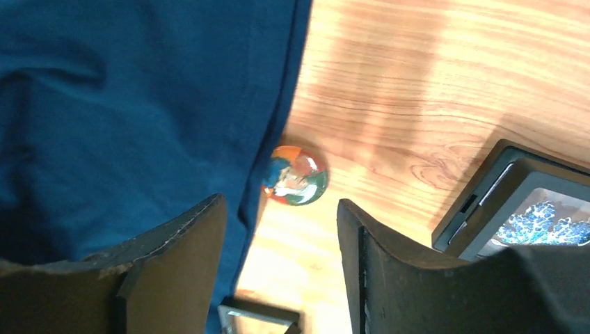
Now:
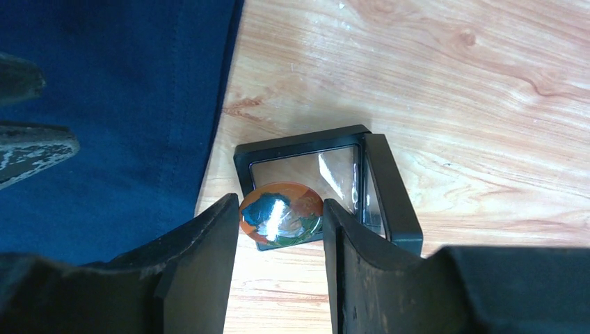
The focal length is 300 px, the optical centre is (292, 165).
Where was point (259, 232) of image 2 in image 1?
moved
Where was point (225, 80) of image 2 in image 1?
[234, 282]
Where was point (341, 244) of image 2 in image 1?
on the gripper
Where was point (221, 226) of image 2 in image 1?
on the gripper
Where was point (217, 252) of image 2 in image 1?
on the gripper
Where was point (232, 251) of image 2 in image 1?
on the gripper
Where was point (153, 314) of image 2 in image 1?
on the gripper
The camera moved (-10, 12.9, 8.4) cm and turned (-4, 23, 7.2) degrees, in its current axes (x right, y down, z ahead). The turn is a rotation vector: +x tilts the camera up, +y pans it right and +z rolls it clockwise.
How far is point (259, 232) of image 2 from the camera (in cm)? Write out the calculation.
Match in image 1: it moved, so can't triangulate
Depth by eye ≈ 14.4 cm
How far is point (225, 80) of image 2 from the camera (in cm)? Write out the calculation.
Match in image 1: (234, 282)
Lens distortion: small
Without the rotation = (234, 282) rotated by (4, -23, -7.2) degrees = (112, 291)
Disparity in y = 291 − 80 = 211 px
Pixels from centre = 291 − 165 = 126 px
Depth = (focal length × move down − pixels from centre × move ahead) ÷ disparity = (300 × 12.9 − 126 × 8.4) ÷ 211 = (3870 − 1058.4) ÷ 211 = 2811.6 ÷ 211 = 13.3 cm
